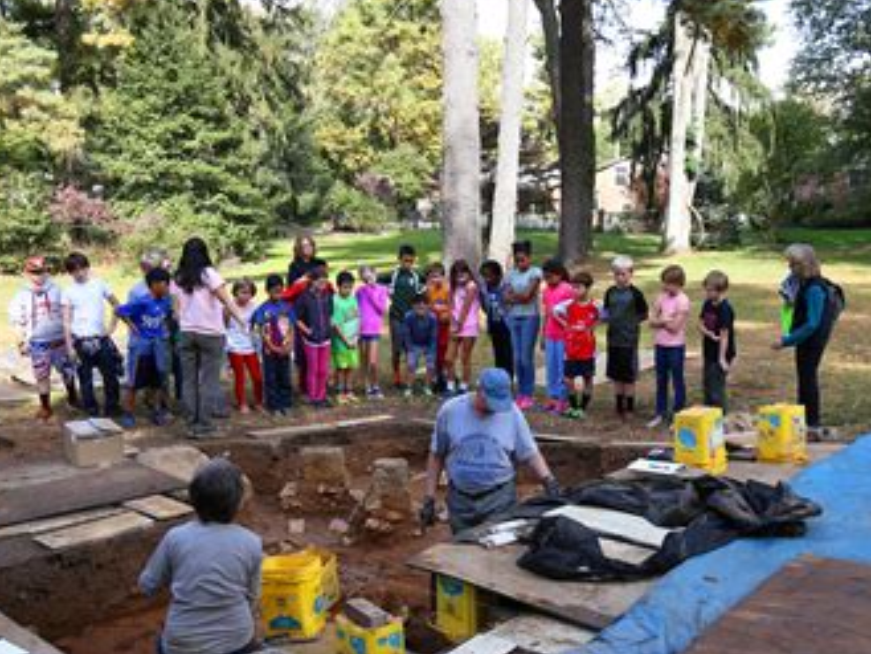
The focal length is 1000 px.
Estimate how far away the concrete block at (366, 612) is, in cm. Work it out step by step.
Endpoints: (346, 599), (386, 625)
True size ~ 22.0 cm
Apparent size = sqrt((386 - 346)**2 + (625 - 599)**2) = 48 px
Depth = focal length * true size / apparent size = 1000 * 22.0 / 48 = 458.3 cm
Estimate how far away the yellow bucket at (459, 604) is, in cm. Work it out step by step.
Endpoints: (456, 578), (455, 643)
True size ~ 33.8 cm
Apparent size = sqrt((456 - 455)**2 + (643 - 578)**2) = 65 px
Depth = focal length * true size / apparent size = 1000 * 33.8 / 65 = 520.0 cm
